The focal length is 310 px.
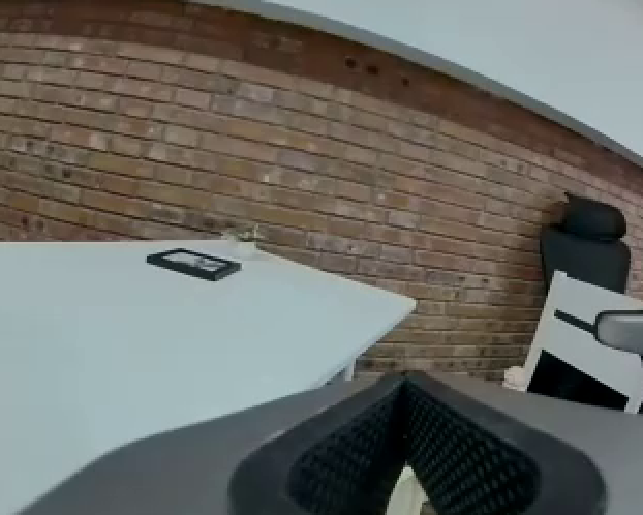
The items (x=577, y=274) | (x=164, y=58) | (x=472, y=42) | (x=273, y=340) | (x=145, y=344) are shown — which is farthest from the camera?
(x=577, y=274)

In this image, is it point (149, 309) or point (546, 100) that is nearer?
point (149, 309)

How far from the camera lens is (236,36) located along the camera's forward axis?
0.827 meters

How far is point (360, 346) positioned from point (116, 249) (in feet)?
1.769

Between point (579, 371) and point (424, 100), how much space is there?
3.236 feet

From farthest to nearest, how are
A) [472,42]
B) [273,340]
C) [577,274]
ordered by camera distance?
[577,274], [472,42], [273,340]

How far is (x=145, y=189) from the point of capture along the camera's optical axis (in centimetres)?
90.8

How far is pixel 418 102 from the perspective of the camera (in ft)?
2.980

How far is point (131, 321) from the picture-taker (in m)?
0.386

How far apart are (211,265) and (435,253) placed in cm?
72.2

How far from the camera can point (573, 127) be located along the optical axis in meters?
0.891

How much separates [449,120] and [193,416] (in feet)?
3.440

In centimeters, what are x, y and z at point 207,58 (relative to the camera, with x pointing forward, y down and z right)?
(83.7, -58.2, -37.3)

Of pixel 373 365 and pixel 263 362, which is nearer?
pixel 263 362

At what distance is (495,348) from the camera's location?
1.140m

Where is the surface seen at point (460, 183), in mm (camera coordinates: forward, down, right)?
(978, -254, 474)

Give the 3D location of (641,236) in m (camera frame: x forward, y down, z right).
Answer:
(1.124, -0.047, 1.697)

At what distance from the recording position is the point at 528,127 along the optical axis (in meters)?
0.951

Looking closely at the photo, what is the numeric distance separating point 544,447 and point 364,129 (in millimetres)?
977

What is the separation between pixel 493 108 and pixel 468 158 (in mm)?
224

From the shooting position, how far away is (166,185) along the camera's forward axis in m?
0.910

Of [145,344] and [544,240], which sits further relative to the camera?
[544,240]

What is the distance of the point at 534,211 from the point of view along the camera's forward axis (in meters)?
1.029
